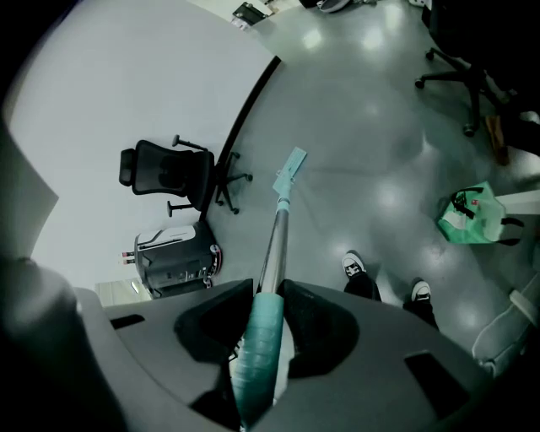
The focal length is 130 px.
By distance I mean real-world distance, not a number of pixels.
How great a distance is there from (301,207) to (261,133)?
2.756 ft

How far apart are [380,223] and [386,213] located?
2.19 inches

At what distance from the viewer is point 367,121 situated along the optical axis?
542mm

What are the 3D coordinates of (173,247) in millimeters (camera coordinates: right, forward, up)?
(-1187, 1338, -381)

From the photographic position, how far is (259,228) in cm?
115.3

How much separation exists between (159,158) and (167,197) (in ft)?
1.762

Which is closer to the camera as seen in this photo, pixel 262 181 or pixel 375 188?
pixel 375 188

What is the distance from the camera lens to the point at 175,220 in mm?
1574

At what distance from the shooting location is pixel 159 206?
1296 mm

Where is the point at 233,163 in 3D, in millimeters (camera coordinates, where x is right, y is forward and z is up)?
(-430, 1414, 630)

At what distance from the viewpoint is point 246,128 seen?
49.45 inches

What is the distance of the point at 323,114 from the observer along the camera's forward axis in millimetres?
717

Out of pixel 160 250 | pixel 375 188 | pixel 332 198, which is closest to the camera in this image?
pixel 375 188

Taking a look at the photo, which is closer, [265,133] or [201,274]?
[265,133]

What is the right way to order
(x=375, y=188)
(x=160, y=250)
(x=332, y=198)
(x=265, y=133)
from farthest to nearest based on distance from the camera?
(x=160, y=250) > (x=265, y=133) > (x=332, y=198) > (x=375, y=188)

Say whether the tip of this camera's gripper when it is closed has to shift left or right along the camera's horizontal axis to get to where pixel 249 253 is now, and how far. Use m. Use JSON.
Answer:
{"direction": "left", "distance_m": 0.200}

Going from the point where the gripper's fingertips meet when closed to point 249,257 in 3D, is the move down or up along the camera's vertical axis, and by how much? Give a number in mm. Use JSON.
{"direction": "down", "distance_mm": 365}

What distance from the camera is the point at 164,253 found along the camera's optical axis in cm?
122.6

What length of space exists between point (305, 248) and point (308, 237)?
0.081 metres

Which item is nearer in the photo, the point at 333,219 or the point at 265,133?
the point at 333,219

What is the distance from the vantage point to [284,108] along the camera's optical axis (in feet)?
3.028

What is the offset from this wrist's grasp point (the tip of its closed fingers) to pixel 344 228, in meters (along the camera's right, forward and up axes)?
(0.444, 0.579, -0.014)

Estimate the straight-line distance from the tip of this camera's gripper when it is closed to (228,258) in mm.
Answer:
1602

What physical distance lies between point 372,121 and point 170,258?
217.1cm

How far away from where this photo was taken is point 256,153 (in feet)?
3.794

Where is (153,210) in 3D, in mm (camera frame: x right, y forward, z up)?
(-1430, 1263, 77)

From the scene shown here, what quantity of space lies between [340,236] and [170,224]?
6.601 ft
